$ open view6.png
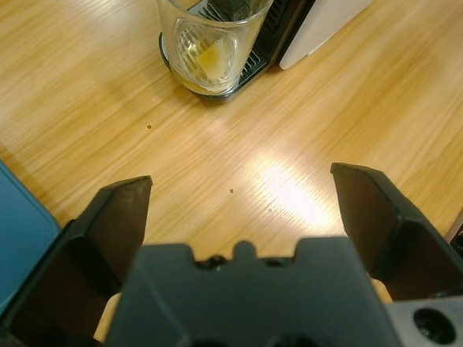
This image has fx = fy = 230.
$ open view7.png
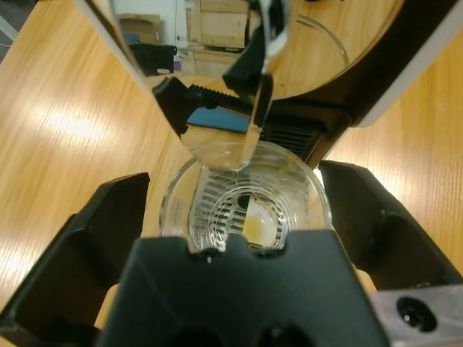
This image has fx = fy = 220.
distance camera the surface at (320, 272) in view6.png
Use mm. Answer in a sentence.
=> The surface at (320, 272) in view6.png sits 47 mm from the camera.
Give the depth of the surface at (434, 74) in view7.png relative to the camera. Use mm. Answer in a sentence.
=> The camera is separated from the surface at (434, 74) in view7.png by 217 mm.
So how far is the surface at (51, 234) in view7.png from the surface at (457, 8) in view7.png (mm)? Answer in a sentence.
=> The actual distance between the surface at (51, 234) in view7.png and the surface at (457, 8) in view7.png is close to 295 mm.
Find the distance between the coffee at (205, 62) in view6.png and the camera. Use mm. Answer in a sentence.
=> The coffee at (205, 62) in view6.png appears at a camera distance of 169 mm.
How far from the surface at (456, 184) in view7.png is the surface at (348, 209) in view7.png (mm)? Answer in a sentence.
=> The distance of the surface at (348, 209) in view7.png from the surface at (456, 184) in view7.png is about 171 mm.
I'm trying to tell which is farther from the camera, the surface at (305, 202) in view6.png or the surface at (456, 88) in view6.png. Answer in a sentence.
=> Of the surface at (305, 202) in view6.png and the surface at (456, 88) in view6.png, the more distant from the viewpoint is the surface at (456, 88) in view6.png.
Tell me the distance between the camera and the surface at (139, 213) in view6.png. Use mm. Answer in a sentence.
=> Looking through the camera, the surface at (139, 213) in view6.png is about 107 mm away.
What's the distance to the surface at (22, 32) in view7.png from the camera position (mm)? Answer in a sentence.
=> The surface at (22, 32) in view7.png appears at a camera distance of 306 mm.
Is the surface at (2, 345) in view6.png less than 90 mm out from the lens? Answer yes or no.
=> yes
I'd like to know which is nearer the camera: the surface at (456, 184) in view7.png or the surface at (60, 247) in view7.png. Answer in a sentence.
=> Depth-wise, of the surface at (456, 184) in view7.png and the surface at (60, 247) in view7.png, the nearer is the surface at (60, 247) in view7.png.
